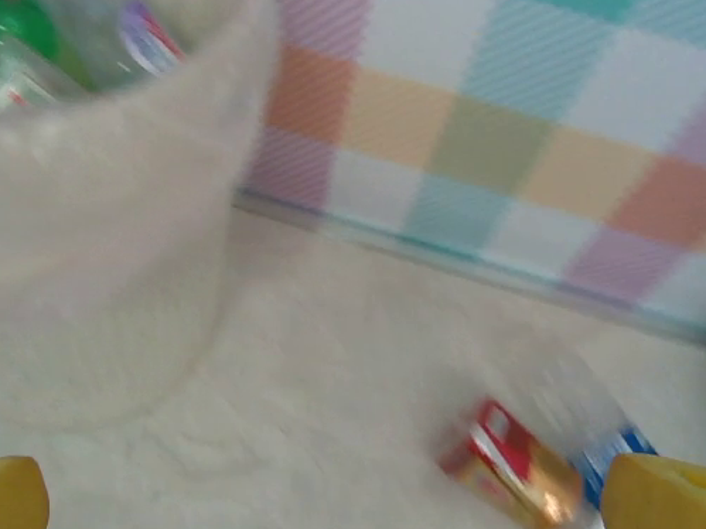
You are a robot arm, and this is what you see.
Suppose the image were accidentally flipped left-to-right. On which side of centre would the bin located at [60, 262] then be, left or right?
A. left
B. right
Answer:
B
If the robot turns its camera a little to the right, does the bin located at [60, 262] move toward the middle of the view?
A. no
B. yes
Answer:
A
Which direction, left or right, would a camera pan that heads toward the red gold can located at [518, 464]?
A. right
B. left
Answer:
A
